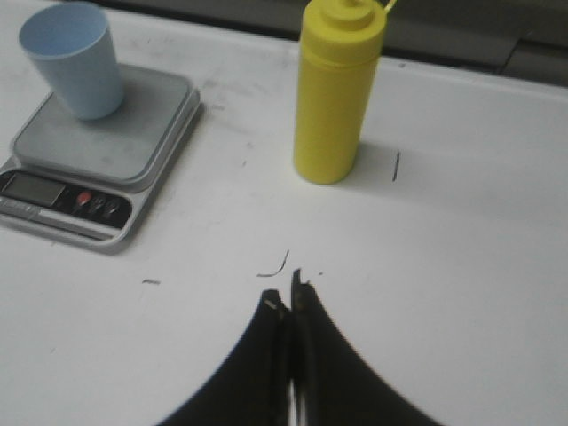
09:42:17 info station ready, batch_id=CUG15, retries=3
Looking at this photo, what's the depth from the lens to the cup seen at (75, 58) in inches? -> 14.3 in.
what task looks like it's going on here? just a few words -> weighing something in a cup
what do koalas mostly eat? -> koalas mostly eat eucalyptus leaves.
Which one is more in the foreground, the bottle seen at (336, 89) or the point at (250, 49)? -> The bottle seen at (336, 89).
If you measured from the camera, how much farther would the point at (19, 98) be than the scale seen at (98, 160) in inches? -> 3.8 in.
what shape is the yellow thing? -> it's roughly a cylinder with a narrower tip at the top.
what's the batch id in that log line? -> it's CUG15
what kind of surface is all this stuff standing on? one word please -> table
